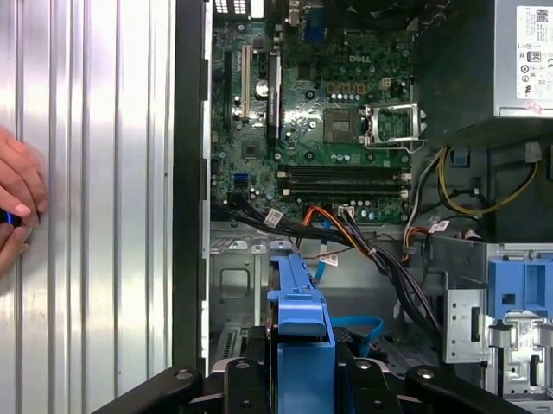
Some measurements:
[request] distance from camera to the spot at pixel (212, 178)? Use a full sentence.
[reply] As far as I can tell, the spot at pixel (212, 178) is 0.402 meters from the camera.
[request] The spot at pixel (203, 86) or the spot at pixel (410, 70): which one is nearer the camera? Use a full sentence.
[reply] Comparing the spot at pixel (203, 86) and the spot at pixel (410, 70), the smaller distance from the camera belongs to the spot at pixel (203, 86).
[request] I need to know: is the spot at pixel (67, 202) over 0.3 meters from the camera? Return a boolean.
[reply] true
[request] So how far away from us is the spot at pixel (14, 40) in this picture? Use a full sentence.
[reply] From the viewpoint of this photo, the spot at pixel (14, 40) is 0.418 meters away.
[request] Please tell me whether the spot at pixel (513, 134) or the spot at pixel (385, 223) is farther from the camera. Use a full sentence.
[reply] In terms of distance to the camera, between the spot at pixel (513, 134) and the spot at pixel (385, 223) the larger belongs to the spot at pixel (385, 223).
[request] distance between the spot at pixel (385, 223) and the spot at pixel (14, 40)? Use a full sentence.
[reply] The estimated distance from the spot at pixel (14, 40) to the spot at pixel (385, 223) is 0.514 meters.
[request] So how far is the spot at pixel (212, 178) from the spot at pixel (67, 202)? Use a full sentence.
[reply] In the real scene, the spot at pixel (212, 178) and the spot at pixel (67, 202) are separated by 0.187 meters, point to point.
